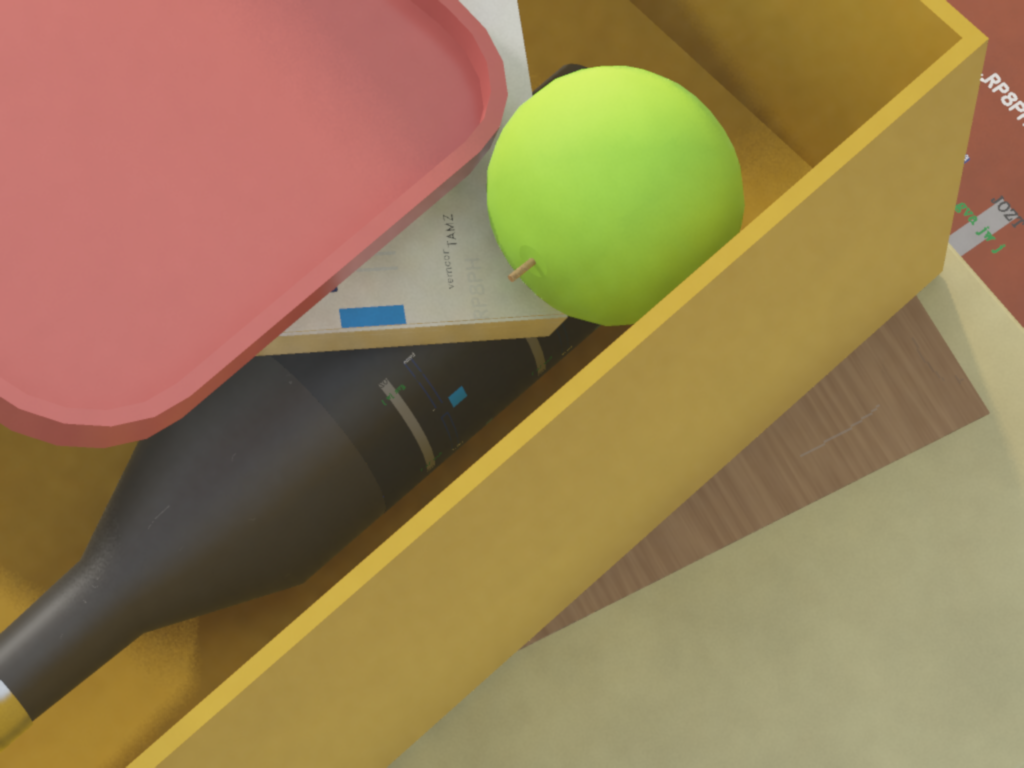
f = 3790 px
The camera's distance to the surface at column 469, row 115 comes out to 123 centimetres.
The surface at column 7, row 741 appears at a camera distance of 122 centimetres.
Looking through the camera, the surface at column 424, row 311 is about 122 centimetres away.
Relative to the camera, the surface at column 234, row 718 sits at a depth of 111 centimetres.
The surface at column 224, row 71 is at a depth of 121 centimetres.
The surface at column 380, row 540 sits 129 centimetres from the camera.
